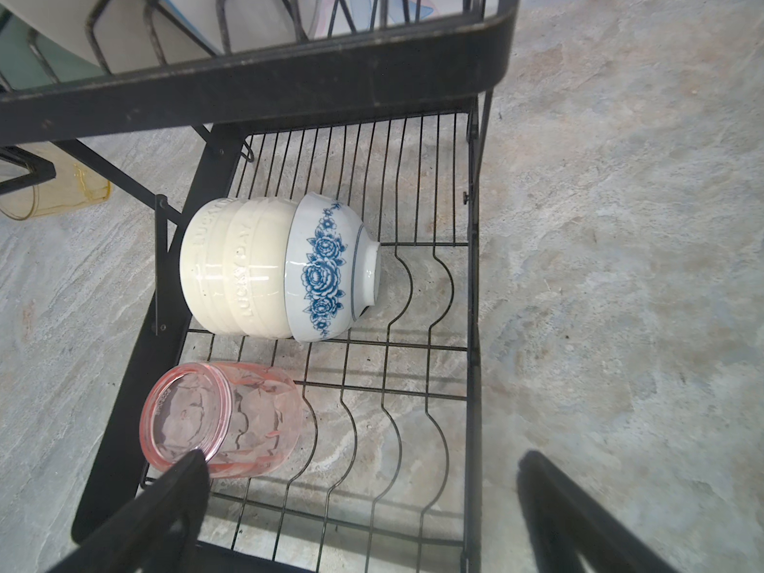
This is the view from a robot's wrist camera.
Suppose a fan blew on the pink tumbler from the side that faces the centre of the picture. Which way would it get pushed, left or right?
=> left
Panning which way, left or right, would carry the pink tumbler out of view before it ever reaches the centre?
=> right
